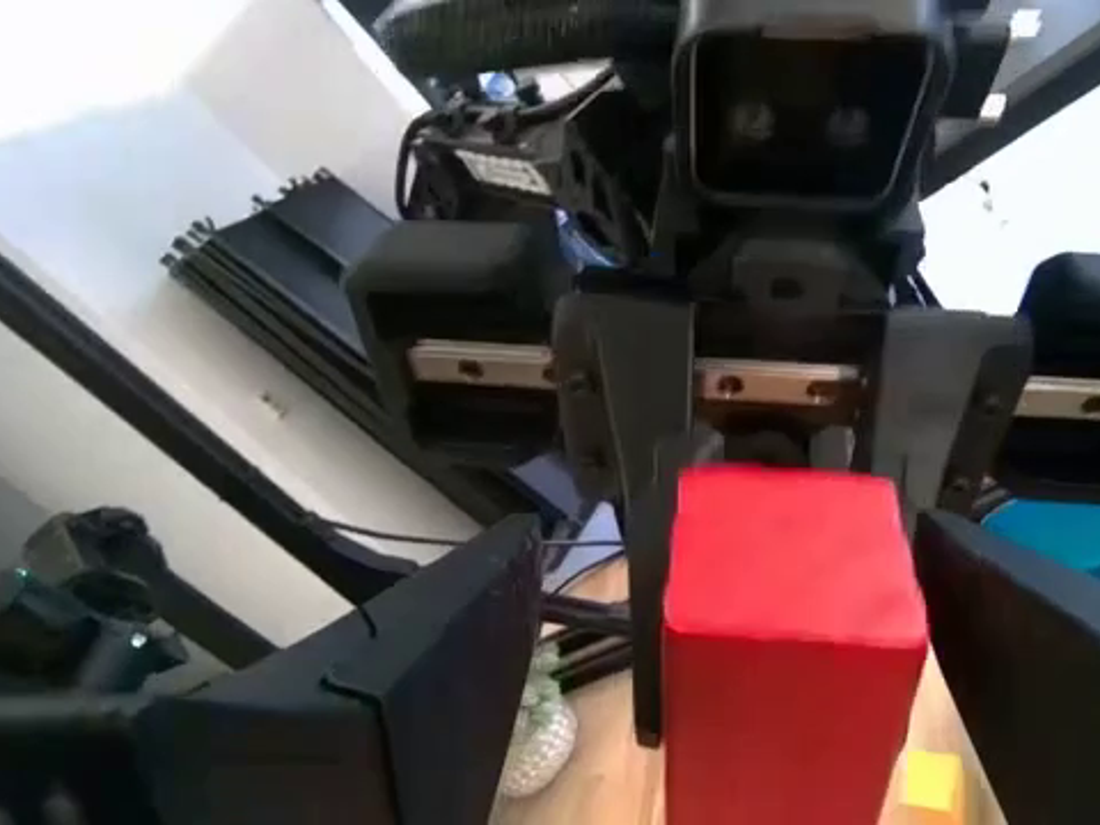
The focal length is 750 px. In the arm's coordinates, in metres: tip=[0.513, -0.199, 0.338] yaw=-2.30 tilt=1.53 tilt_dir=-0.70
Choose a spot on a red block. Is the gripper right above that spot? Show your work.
Red block: at (796, 608)
Going straight down, the gripper lands at: (735, 543)
Error right in the image ≈ 0.007 m
Error up in the image ≈ -0.018 m
Image right, in the arm's axes = (cos(yaw), sin(yaw)) = (cos(-2.30), sin(-2.30)) = (-0.666, -0.746)
Image up, in the arm's axes = (-sin(yaw), cos(yaw)) = (0.746, -0.666)
Move = error right * image right + error up * image up = 0.007 * (-0.666, -0.746) + (-0.018) * (0.746, -0.666) = (-0.018, 0.007) m
Target = tip + move = (0.513, -0.199) + (-0.018, 0.007) = (0.495, -0.192) m
Length of the move = sqrt((-0.018)^2 + 0.007^2) = 0.019 m
Lined up (within 0.02 m)? 0.019 < 0.02, so yes
